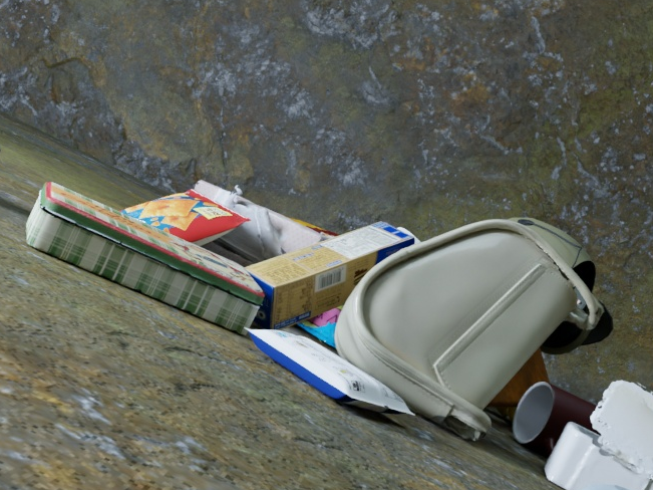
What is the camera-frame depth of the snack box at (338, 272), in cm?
96.8
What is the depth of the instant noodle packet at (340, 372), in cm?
75.7
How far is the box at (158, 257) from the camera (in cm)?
81.5
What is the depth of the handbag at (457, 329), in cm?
89.7
